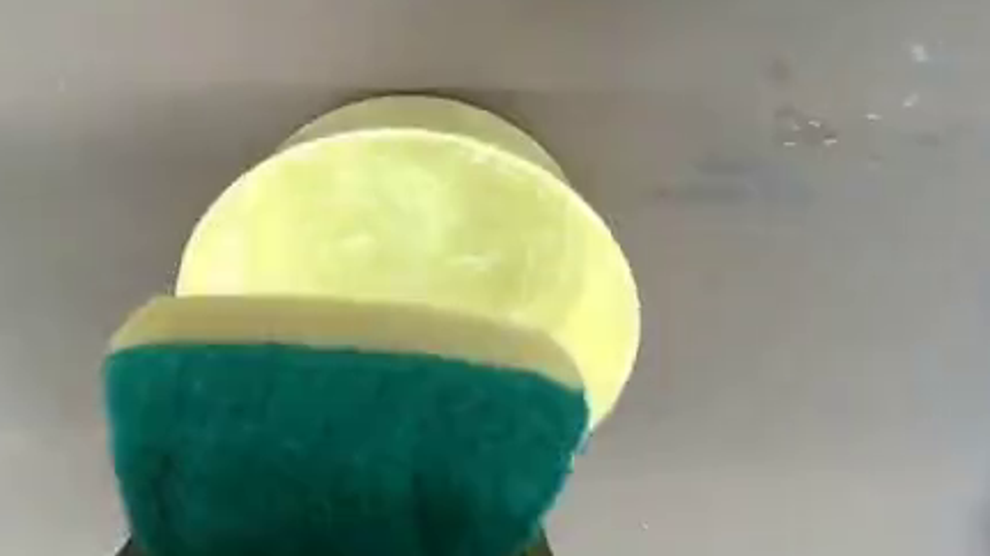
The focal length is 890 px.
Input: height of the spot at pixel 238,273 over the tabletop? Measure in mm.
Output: 45 millimeters
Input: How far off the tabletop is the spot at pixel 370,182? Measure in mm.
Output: 47 millimeters
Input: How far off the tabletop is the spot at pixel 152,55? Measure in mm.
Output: 0 millimeters
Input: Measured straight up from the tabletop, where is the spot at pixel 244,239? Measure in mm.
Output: 45 millimeters
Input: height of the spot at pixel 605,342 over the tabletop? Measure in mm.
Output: 48 millimeters
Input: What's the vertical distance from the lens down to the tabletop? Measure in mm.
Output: 220 millimeters
